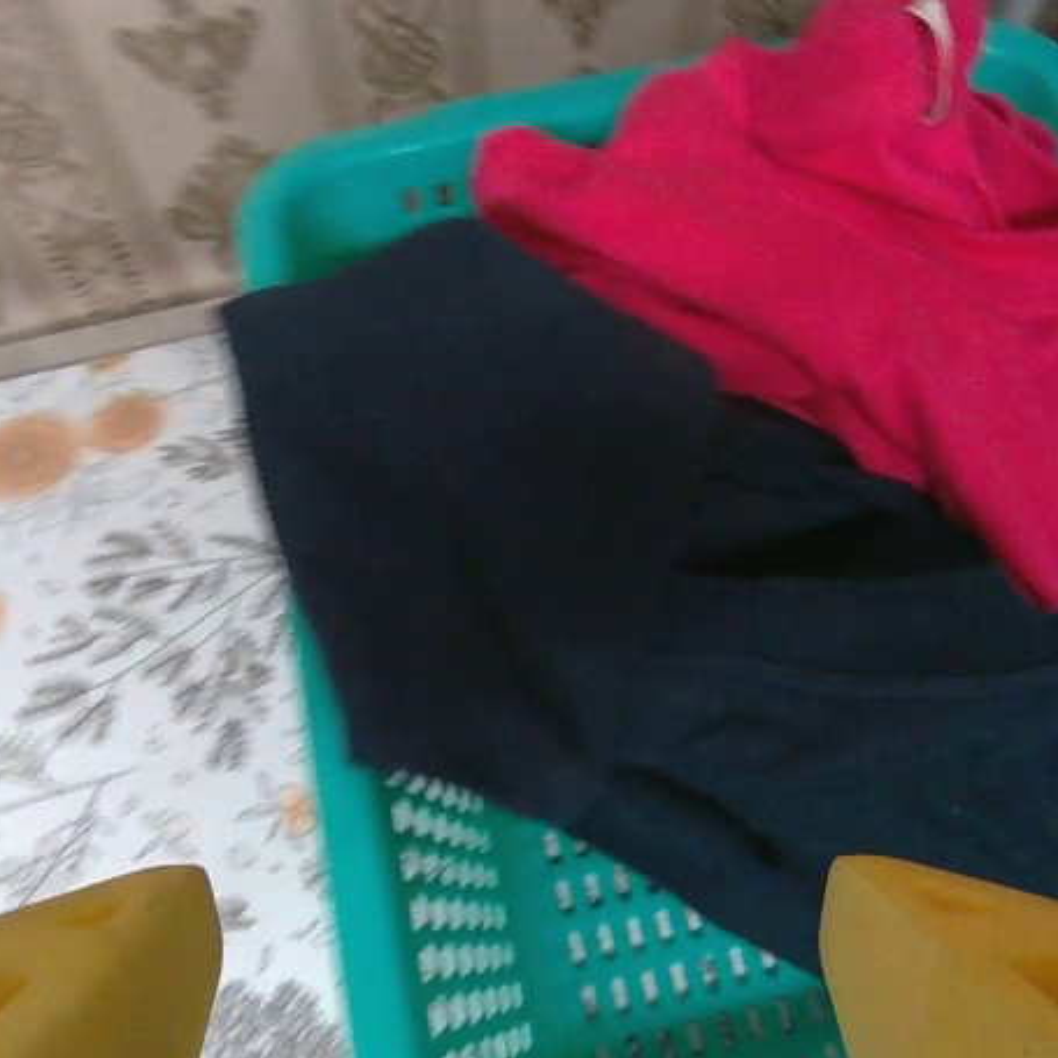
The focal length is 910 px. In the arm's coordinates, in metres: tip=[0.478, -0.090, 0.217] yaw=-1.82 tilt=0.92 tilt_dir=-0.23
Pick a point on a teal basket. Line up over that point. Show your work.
Teal basket: pixel (526, 977)
Spot straight below the gripper: (539, 988)
Error right in the picture ≈ -0.004 m
Error up in the picture ≈ 0.003 m
Picture right, in the arm's axes = (cos(yaw), sin(yaw)) = (cos(-1.82), sin(-1.82)) = (-0.247, -0.969)
Picture up, in the arm's axes = (-sin(yaw), cos(yaw)) = (0.969, -0.247)
Move = error right × picture right + error up × picture up = -0.004 × (-0.247, -0.969) + 0.003 × (0.969, -0.247) = (0.004, 0.003) m
Target = tip + move = (0.478, -0.090) + (0.004, 0.003) = (0.482, -0.087) m
Distance to move = √(0.004² + 0.003²) = 0.005 m
Lined up to begin with (within 0.02 m)? 0.005 < 0.02, so yes
